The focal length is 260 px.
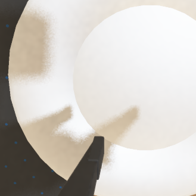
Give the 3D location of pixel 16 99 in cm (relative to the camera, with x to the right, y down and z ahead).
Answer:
(-6.1, 0.1, 21.0)

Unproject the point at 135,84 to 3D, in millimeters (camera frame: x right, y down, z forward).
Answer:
(30, -11, 212)

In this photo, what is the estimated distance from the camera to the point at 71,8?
190mm

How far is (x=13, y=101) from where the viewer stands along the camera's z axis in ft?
0.691

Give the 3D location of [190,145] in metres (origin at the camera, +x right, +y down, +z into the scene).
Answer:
(0.080, 0.041, 0.222)

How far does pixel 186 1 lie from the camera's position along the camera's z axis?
18.6 centimetres

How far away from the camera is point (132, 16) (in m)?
0.195

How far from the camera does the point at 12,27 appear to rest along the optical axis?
0.209 m

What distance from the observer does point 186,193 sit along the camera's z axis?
0.226m

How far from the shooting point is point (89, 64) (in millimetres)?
209

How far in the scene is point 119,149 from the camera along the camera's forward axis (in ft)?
0.753

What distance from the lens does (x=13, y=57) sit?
0.200 meters
